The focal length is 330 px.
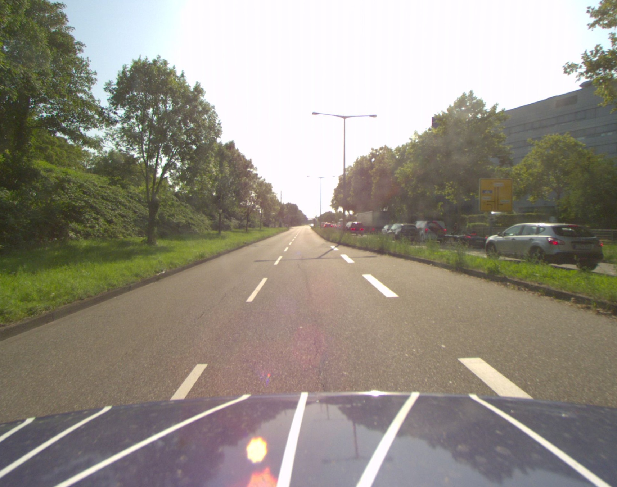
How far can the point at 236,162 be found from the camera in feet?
100

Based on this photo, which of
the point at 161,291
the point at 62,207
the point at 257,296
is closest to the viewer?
the point at 257,296

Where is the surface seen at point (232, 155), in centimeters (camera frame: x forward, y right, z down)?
(3079, -735, -842)

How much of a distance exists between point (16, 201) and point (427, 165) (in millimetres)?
29985

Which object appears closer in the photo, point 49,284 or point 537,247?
point 49,284

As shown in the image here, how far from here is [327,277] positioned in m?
10.2

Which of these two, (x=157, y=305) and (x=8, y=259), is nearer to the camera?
(x=157, y=305)

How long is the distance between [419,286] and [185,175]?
1305 centimetres

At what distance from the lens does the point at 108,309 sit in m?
6.78

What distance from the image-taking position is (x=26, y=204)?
44.6ft

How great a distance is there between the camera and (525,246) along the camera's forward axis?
11416 millimetres

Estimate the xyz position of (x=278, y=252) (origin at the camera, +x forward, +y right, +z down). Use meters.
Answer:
(18.61, -1.74, 0.50)

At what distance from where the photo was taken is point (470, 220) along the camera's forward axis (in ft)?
169

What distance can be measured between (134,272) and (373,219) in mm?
43018

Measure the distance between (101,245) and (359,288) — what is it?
46.8ft

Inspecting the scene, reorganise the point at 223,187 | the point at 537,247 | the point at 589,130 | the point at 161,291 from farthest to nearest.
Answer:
the point at 589,130 → the point at 223,187 → the point at 537,247 → the point at 161,291

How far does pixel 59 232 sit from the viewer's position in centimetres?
1529

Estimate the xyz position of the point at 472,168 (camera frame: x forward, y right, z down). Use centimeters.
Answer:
(2832, 1413, -654)

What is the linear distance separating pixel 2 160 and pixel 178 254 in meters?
15.6

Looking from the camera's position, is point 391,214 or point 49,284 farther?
point 391,214

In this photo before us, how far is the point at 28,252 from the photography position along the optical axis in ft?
40.8

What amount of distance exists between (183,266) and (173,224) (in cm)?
1839

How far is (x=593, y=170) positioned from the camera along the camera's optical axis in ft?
105
